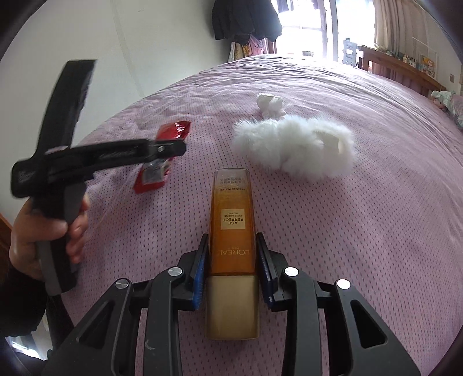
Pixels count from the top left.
Question: If someone viewed this photo upside down, would the amber bottle at pixel (233, 220) look lower than the crumpled tissue to them?
Answer: no

Question: In pixel coordinates where y counts downward from the top row, which of the crumpled tissue or the amber bottle at pixel (233, 220) has the larger y value?
Answer: the amber bottle

Question: Would the amber bottle at pixel (233, 220) need a longer hook than the crumpled tissue to pull it in to the camera?
Answer: no

